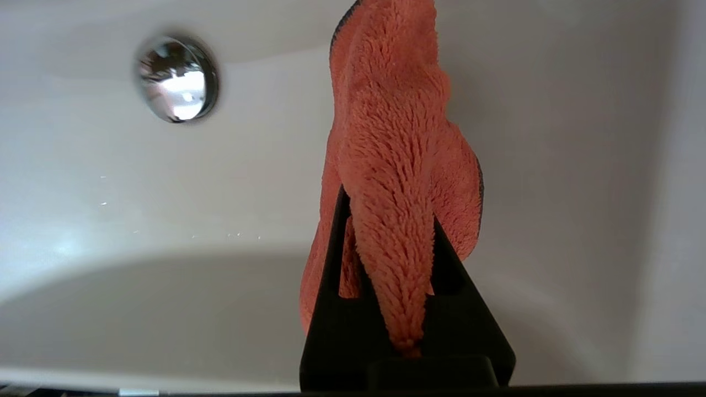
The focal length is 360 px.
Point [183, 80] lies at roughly 27 centimeters from the camera.
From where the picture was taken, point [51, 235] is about 38 centimeters away.
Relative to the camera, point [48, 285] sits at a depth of 38 centimeters.
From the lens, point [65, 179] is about 36 centimeters away.
